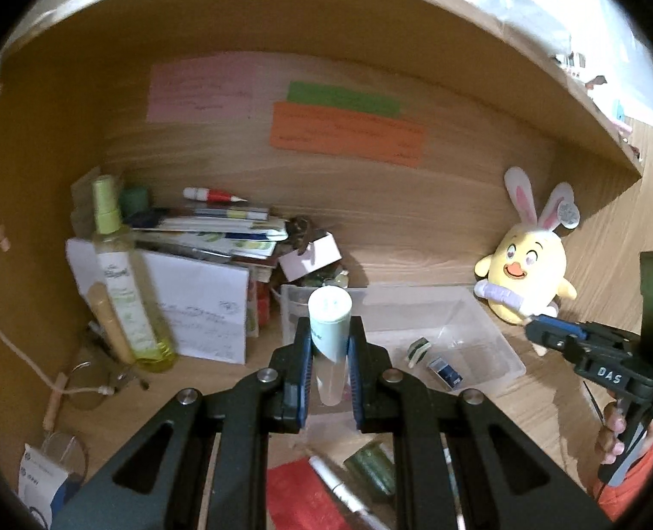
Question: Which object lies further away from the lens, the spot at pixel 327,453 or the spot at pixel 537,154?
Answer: spot at pixel 537,154

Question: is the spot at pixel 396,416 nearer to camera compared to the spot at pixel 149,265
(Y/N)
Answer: Y

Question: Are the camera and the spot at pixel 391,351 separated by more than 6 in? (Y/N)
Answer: Y

